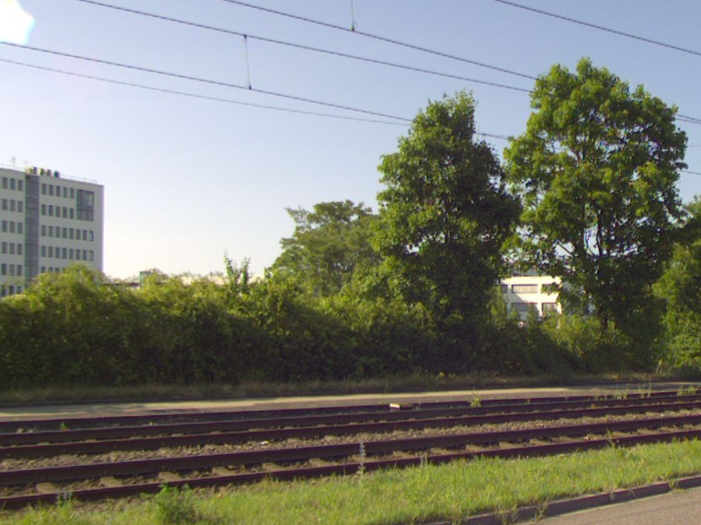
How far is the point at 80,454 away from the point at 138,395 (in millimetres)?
9050

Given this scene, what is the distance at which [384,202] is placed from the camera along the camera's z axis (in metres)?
26.4

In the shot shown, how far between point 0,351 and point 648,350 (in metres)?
22.8

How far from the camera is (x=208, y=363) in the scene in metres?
22.3

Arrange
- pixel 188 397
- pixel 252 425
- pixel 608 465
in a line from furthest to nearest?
pixel 188 397
pixel 252 425
pixel 608 465

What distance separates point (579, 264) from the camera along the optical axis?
98.4 feet

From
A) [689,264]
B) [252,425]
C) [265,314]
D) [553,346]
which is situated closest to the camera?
[252,425]

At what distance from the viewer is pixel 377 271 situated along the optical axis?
91.8ft

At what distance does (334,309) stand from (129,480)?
16.1 meters

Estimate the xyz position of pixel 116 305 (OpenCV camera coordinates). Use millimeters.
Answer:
(-5877, 1072, 21308)

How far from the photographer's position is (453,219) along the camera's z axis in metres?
25.8

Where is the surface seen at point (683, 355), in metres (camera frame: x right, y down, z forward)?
(14.65, 3.88, 34.32)

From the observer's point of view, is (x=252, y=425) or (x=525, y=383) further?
(x=525, y=383)

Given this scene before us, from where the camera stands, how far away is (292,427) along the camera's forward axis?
1448cm

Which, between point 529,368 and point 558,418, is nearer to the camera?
point 558,418

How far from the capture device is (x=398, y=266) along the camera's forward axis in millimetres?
26905

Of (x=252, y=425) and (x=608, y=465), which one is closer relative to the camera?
(x=608, y=465)

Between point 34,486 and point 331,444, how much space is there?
3753 millimetres

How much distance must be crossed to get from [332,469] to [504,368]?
19.2 meters

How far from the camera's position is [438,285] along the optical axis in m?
26.5

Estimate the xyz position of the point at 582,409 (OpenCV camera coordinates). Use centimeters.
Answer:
(482, 292, 1636)

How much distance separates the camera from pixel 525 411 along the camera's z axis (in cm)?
1554

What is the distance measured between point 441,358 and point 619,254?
30.3ft
